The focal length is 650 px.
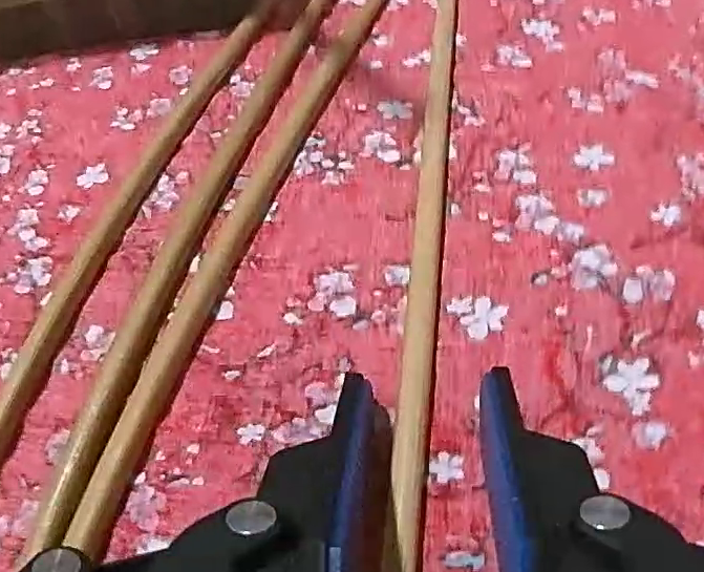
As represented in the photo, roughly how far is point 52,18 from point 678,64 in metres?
0.235

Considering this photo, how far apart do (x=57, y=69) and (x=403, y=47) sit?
0.136 metres

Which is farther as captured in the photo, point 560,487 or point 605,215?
point 605,215

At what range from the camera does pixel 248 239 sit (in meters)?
0.163

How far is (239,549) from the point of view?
77mm

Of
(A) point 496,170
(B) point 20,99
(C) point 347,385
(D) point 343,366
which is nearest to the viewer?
(C) point 347,385

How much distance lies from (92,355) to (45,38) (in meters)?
0.156

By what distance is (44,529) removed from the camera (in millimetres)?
122

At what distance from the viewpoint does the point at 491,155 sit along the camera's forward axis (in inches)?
6.66

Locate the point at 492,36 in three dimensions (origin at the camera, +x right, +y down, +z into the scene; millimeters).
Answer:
(46, -83, 202)

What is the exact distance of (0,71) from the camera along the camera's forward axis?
0.769 feet

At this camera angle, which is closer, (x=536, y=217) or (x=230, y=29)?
(x=536, y=217)

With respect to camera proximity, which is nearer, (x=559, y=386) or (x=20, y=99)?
(x=559, y=386)

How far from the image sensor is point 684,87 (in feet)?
0.582

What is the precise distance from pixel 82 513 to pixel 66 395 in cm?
3.1

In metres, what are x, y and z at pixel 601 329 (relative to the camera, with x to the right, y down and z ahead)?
(0.054, 0.010, 0.135)

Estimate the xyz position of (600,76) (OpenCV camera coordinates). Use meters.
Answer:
(0.077, -0.065, 0.184)

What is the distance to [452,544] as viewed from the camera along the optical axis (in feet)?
0.375

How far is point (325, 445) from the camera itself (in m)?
0.100

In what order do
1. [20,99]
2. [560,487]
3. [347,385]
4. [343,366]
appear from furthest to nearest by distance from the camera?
[20,99], [343,366], [347,385], [560,487]

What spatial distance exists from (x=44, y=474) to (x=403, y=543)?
0.081m

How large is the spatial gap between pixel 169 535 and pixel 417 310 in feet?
0.238

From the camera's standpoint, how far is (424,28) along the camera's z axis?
0.683 feet
